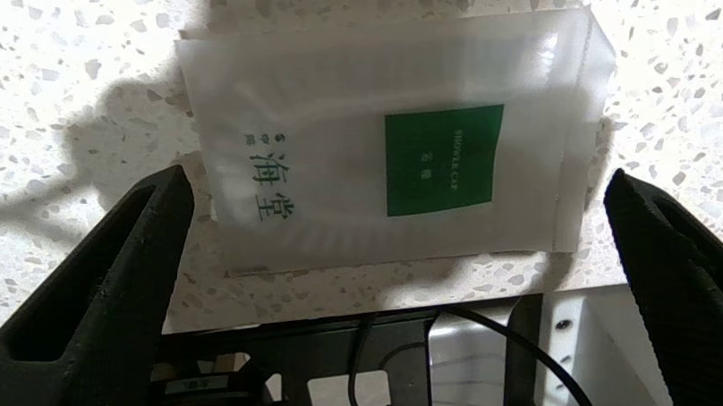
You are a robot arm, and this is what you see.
> Tell me if point [319, 34] is nearer to the camera than 30 cm.
A: Yes B: No
A: Yes
> What's the range from the camera to point [285, 233]?
A: 66.0 cm B: 16.1 cm C: 32.6 cm
B: 16.1 cm
> Determine whether point [545, 134] or point [567, 300] is closer to the camera.
A: point [567, 300] B: point [545, 134]
B: point [545, 134]
